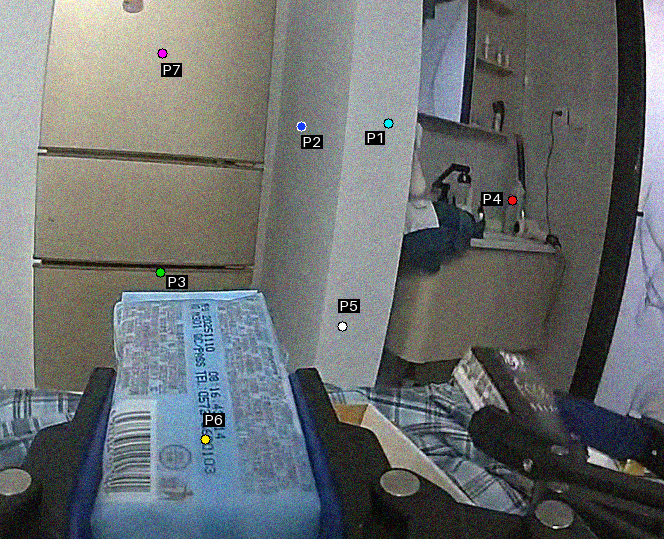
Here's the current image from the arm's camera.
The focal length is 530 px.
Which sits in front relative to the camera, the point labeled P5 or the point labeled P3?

point labeled P3

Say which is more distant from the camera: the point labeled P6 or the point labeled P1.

point labeled P1

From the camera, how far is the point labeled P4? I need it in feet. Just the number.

7.4

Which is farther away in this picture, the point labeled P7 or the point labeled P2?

point labeled P2

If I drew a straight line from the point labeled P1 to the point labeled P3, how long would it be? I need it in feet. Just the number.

2.5

